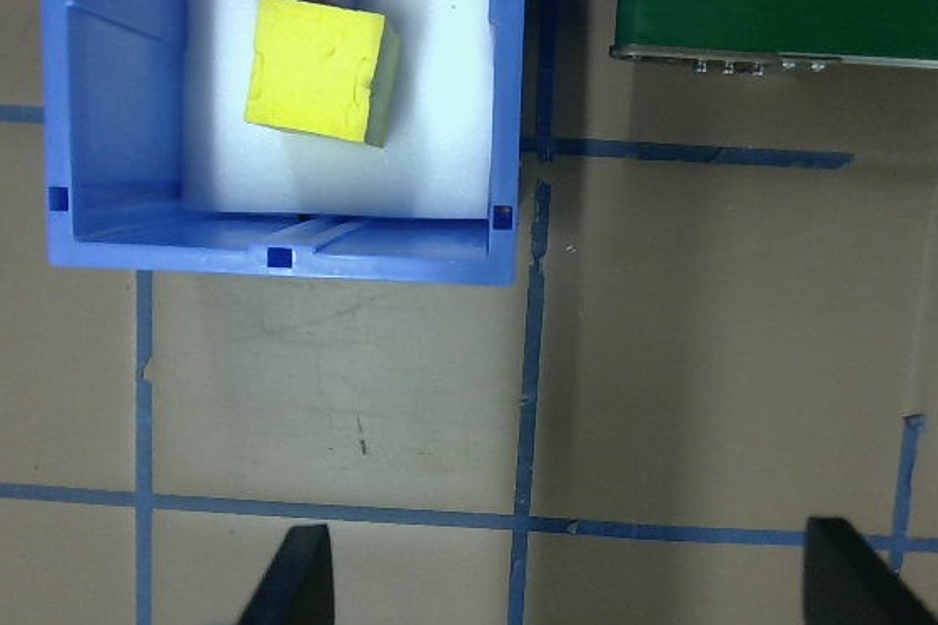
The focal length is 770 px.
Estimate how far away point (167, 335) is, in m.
0.484
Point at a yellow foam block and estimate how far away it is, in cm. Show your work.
Location: (324, 64)
Edges: (253, 58), (392, 82)
Apparent size = √((392 − 253)² + (82 − 58)²) = 141 px
True size ≈ 6.8 cm
Depth = focal length × true size / apparent size = 770 × 6.8 / 141 = 37.1 cm
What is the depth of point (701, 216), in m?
0.466
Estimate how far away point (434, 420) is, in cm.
48.7
